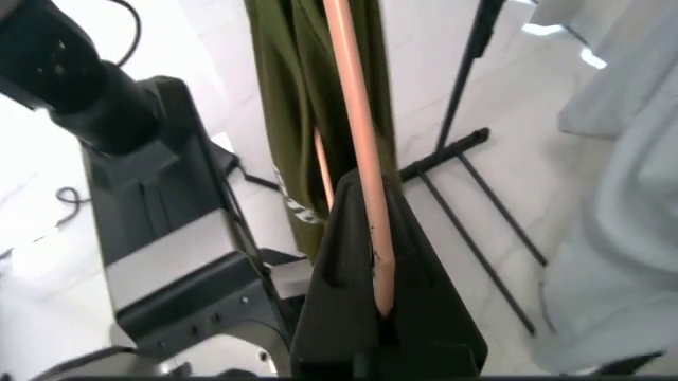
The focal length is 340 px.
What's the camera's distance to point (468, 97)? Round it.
Point (468, 97) is at a depth of 124 centimetres.

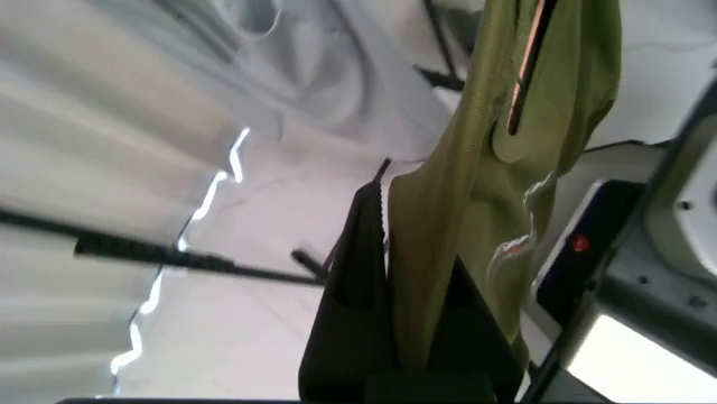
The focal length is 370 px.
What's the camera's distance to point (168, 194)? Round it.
Point (168, 194) is at a depth of 134 centimetres.

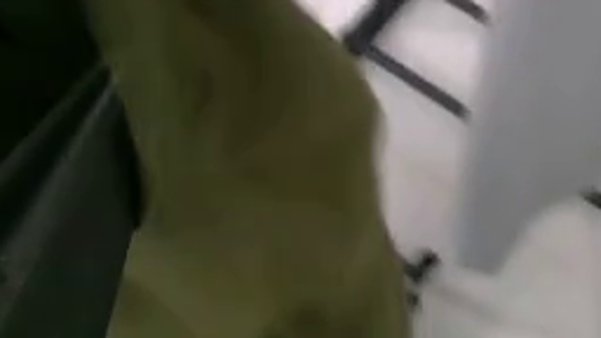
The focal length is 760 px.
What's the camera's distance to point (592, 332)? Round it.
Point (592, 332) is at a depth of 92 centimetres.

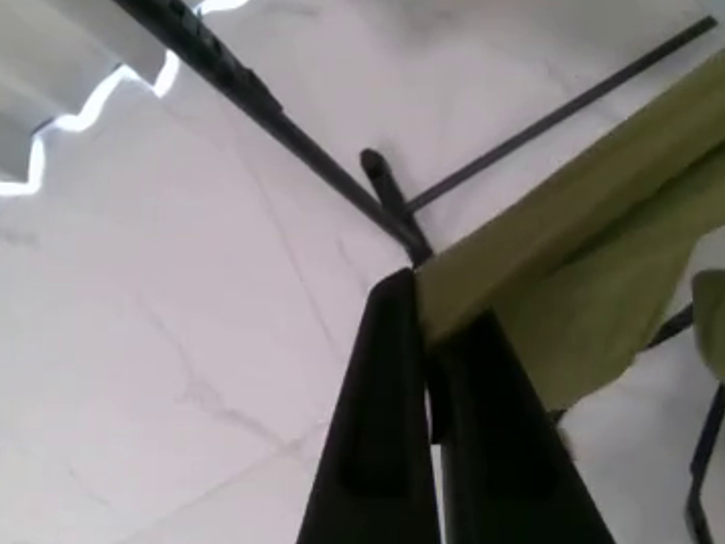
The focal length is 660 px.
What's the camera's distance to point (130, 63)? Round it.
Point (130, 63) is at a depth of 136 centimetres.

